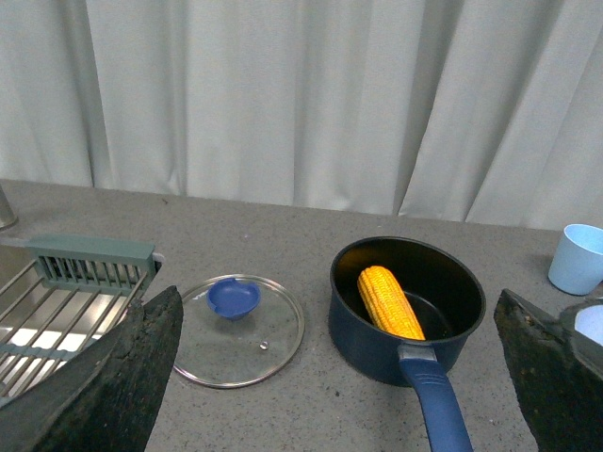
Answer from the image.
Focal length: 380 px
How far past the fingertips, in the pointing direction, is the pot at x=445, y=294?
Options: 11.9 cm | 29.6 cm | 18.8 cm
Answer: 29.6 cm
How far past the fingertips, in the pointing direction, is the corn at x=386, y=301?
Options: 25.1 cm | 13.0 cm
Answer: 25.1 cm
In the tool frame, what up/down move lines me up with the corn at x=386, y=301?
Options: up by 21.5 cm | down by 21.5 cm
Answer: down by 21.5 cm
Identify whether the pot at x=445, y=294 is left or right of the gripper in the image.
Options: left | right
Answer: right
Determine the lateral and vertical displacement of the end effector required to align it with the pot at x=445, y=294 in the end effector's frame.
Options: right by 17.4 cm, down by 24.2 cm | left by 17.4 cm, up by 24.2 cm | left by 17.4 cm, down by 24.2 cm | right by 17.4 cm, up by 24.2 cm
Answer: right by 17.4 cm, down by 24.2 cm
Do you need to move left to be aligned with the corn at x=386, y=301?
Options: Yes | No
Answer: No
